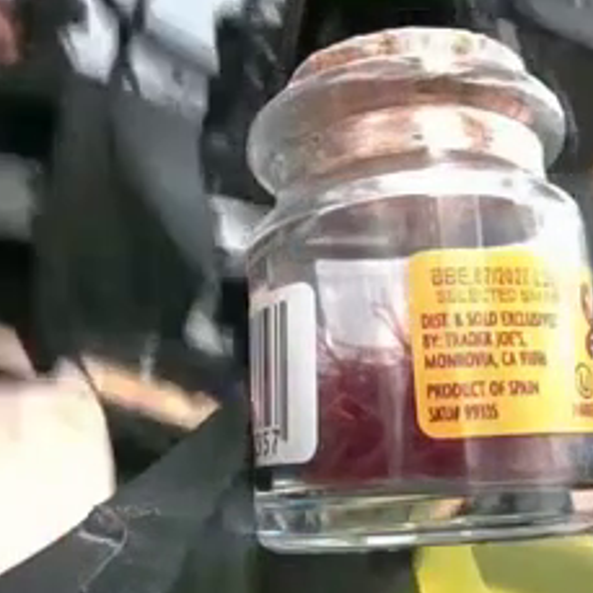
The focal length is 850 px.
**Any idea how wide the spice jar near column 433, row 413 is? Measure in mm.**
approx. 35 mm

